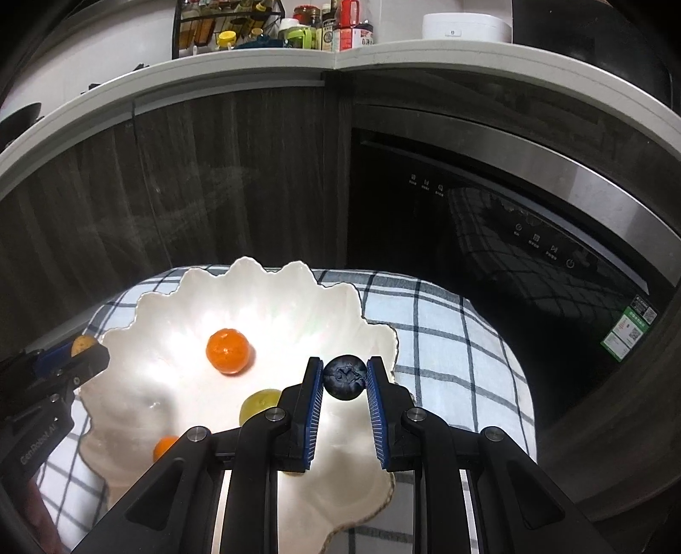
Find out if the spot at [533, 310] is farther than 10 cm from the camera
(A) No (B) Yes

B

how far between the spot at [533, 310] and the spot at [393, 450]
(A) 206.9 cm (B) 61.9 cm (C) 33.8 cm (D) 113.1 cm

C

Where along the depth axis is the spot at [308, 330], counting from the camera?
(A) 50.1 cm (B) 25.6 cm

B

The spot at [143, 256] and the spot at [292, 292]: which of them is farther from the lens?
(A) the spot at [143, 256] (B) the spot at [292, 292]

A

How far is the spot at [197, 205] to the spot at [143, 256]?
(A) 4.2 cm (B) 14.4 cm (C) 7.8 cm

B

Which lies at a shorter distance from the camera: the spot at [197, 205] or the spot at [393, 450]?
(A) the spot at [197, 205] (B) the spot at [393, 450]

B

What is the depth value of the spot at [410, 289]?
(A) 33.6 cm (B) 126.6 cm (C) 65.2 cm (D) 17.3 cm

A

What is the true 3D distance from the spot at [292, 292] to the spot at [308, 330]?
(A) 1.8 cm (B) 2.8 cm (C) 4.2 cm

C

